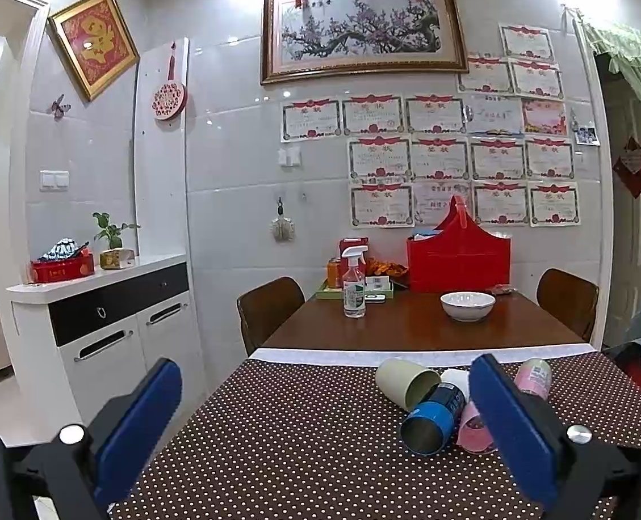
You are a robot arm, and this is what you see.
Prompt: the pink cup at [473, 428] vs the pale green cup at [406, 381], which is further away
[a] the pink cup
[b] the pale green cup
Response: [b]

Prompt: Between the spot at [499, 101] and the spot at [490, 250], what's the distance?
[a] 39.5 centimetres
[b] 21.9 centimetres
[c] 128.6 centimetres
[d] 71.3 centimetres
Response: [d]

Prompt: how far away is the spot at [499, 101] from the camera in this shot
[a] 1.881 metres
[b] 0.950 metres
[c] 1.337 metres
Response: [c]

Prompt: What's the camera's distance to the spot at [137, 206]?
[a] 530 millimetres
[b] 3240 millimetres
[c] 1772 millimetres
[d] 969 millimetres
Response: [c]

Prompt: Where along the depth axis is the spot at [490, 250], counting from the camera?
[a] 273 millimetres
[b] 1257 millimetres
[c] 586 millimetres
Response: [b]

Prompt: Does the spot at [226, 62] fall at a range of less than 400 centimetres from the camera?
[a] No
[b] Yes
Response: [b]

